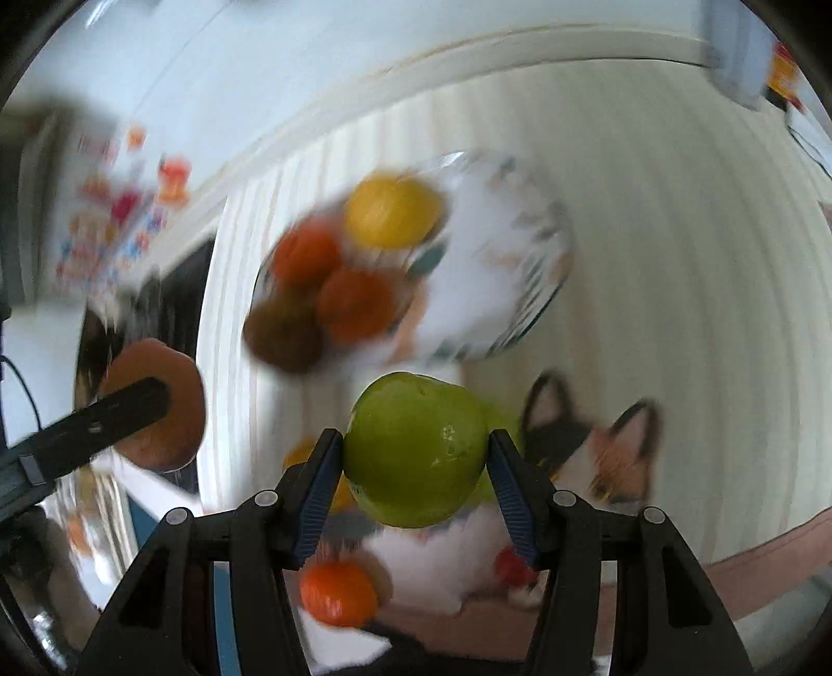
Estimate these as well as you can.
[request] How wide is the green apple at (417, 432), so I know how far to open the claw?
[reply] 4.9 cm.
[request] Need depth of the small orange at (339, 595) from the camera.
[reply] 17.8 cm.
